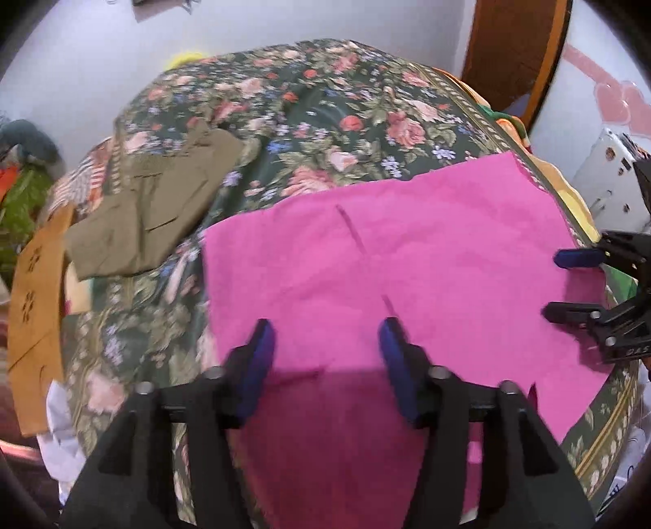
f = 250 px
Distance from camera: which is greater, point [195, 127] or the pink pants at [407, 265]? point [195, 127]
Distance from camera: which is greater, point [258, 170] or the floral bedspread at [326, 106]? the floral bedspread at [326, 106]
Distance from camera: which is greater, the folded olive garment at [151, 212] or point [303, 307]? the folded olive garment at [151, 212]
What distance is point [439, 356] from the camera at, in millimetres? roughly 122 millimetres
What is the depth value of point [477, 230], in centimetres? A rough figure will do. roughly 18 centimetres
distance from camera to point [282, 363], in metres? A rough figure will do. roughly 0.11 metres
